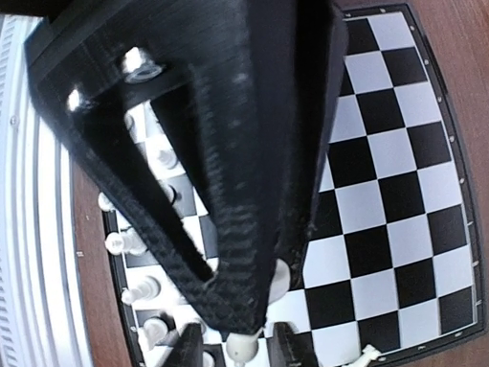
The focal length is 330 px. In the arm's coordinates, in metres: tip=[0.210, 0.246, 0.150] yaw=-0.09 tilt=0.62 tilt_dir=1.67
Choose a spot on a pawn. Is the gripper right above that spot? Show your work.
Pawn: at (147, 288)
Spot straight below the gripper: (238, 338)
Error right in the image ≈ -0.080 m
Error up in the image ≈ -0.008 m, ignoring height (the point only appears above the landing spot because of the viewpoint)
Image right, in the arm's axes = (cos(yaw), sin(yaw)) = (cos(-0.09), sin(-0.09)) = (0.996, -0.090)
Image up, in the arm's axes = (-sin(yaw), cos(yaw)) = (0.090, 0.996)
Move = error right · image right + error up · image up = -0.080 · (0.996, -0.090) + (-0.008) · (0.090, 0.996) = (-0.080, -0.001) m
Target = tip + move = (0.210, 0.246) + (-0.080, -0.001) = (0.130, 0.245) m
Distance to move = √((-0.080)² + (-0.001)²) = 0.080 m
Lined up (within 0.02 m)? 0.080 ≥ 0.02, so no
